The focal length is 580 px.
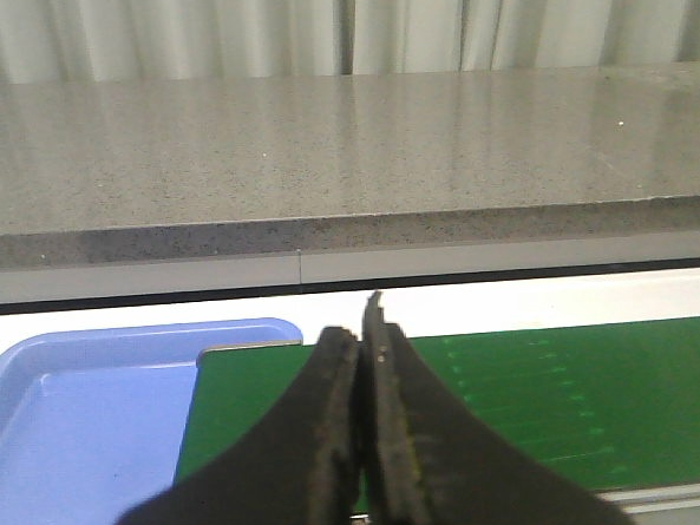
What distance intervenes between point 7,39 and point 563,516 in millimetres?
1272

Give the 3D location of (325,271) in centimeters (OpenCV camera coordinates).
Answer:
(-2.7, 1.0, 63.0)

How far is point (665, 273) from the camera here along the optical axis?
63.7cm

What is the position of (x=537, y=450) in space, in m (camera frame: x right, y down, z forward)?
(0.116, 0.115, 0.365)

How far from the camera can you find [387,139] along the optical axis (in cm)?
79.3

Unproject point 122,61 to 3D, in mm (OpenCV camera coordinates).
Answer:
(-444, -391, 1123)

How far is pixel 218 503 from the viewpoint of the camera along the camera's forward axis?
0.064 m

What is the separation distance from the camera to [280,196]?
2.090 ft

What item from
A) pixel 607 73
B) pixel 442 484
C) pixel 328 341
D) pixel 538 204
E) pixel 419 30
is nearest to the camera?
pixel 442 484

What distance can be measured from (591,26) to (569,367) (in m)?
0.972

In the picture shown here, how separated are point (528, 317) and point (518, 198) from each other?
12.5 centimetres

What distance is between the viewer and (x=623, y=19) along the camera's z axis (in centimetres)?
118.8

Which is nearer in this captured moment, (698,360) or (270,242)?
(698,360)

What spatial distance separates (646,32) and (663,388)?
1050 millimetres

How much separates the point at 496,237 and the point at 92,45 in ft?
2.893

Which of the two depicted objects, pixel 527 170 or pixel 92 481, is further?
pixel 527 170

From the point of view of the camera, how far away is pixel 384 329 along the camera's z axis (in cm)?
11.5

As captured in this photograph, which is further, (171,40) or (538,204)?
(171,40)

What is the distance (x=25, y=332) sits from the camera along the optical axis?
592mm

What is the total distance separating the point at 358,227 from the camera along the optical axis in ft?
1.960

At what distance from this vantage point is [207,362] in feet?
1.451

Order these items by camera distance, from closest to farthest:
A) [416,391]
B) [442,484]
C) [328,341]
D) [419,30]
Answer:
[442,484] < [416,391] < [328,341] < [419,30]

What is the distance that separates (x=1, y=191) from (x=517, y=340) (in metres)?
0.581
